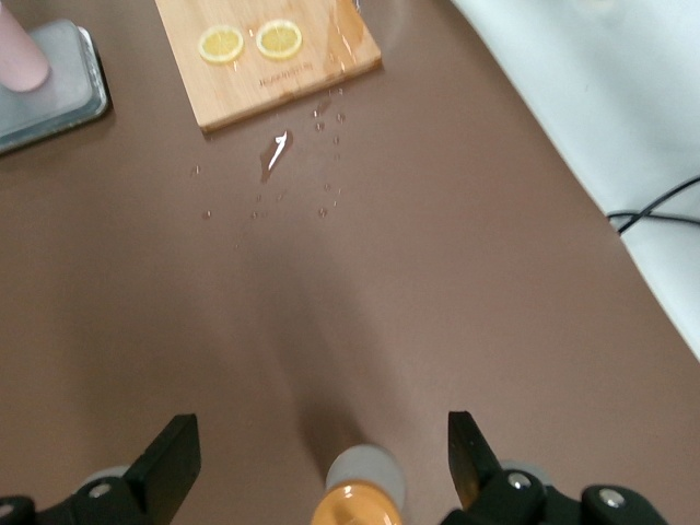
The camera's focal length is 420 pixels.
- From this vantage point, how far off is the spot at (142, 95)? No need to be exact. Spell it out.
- fifty-four centimetres
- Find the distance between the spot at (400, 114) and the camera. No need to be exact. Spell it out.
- fifty-one centimetres
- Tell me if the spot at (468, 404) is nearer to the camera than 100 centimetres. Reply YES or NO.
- YES
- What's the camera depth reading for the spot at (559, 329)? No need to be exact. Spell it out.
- forty-two centimetres
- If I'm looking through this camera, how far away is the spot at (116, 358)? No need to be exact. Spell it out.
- forty-four centimetres
